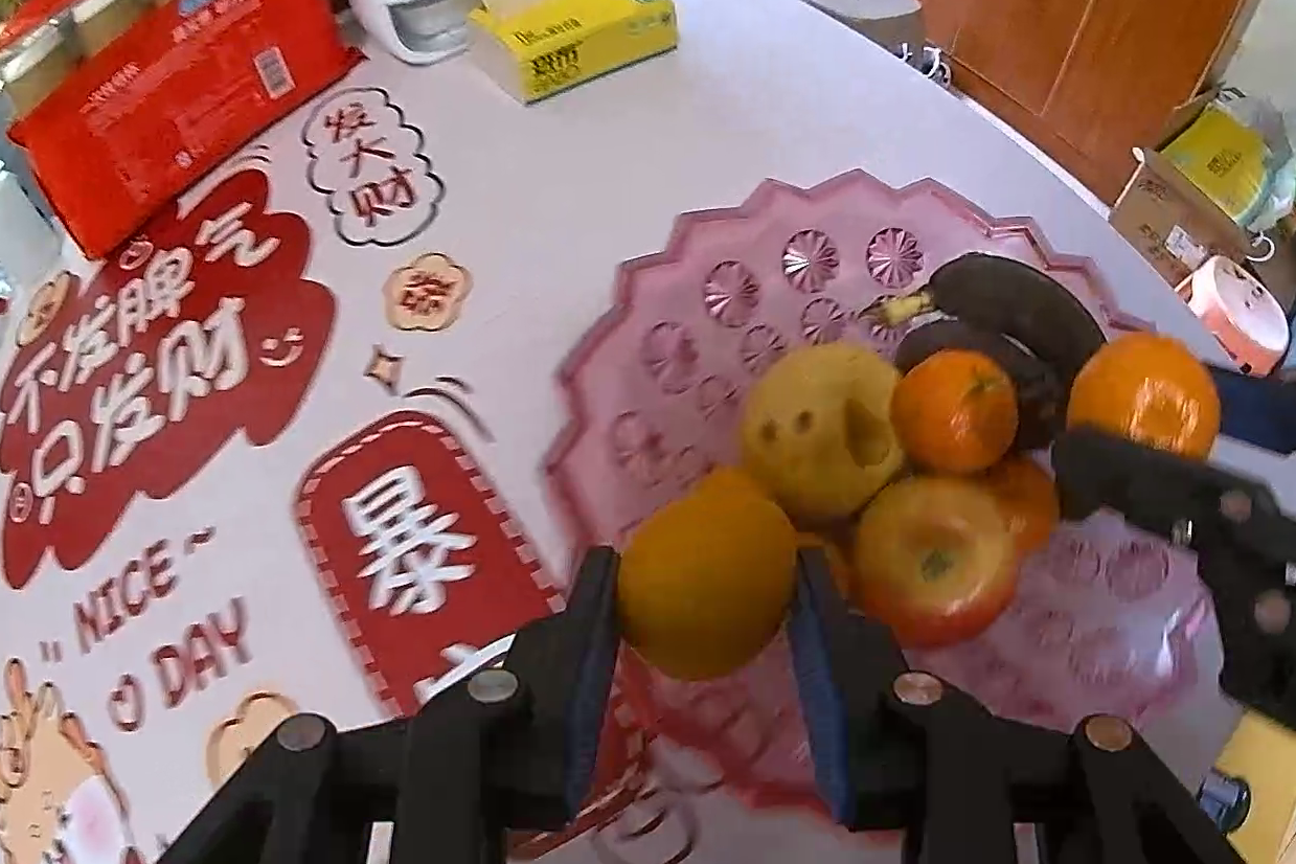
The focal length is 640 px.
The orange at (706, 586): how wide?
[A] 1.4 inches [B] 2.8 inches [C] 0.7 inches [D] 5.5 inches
A
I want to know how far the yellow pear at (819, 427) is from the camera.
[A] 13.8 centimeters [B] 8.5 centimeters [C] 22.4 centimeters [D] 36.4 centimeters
C
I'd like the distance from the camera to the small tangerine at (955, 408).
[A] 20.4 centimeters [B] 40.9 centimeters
A
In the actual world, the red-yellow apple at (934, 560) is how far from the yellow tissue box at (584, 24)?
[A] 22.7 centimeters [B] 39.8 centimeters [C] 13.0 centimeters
B
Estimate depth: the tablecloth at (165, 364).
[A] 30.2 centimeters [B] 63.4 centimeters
A
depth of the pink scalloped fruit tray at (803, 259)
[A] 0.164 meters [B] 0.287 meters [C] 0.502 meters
B
